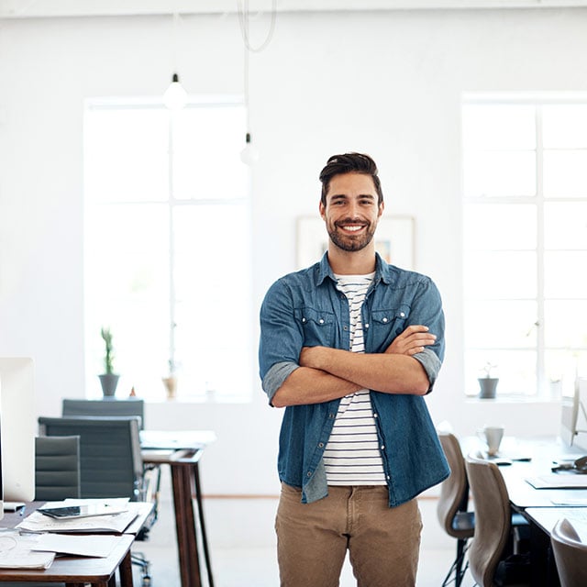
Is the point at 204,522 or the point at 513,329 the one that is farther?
the point at 513,329

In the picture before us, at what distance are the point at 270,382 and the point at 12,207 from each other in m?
4.22

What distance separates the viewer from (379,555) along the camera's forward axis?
2078 mm

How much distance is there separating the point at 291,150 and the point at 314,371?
3794mm

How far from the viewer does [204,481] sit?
5738mm

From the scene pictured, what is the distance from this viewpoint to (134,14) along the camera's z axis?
227 inches

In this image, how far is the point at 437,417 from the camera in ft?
18.6

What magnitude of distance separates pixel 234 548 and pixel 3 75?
3.72 meters

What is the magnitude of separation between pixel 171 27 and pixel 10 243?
6.40 feet

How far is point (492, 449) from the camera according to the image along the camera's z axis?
3807 mm

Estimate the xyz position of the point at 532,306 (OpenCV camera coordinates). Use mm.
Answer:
(1751, 97, 5930)

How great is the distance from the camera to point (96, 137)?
20.1ft

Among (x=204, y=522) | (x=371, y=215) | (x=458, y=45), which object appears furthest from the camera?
(x=458, y=45)

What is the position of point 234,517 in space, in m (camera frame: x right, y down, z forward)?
(-0.40, 1.52, 5.49)

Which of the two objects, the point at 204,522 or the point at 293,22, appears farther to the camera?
the point at 293,22

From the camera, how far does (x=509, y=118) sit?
5996 mm

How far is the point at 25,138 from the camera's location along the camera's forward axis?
231 inches

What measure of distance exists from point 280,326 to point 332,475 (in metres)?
0.44

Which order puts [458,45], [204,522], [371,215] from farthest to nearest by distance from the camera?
[458,45] > [204,522] > [371,215]

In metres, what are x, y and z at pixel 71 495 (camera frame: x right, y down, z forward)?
(-0.86, 0.78, 3.12)

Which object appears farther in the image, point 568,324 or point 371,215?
point 568,324

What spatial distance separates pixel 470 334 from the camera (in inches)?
235

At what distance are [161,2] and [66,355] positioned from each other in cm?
259
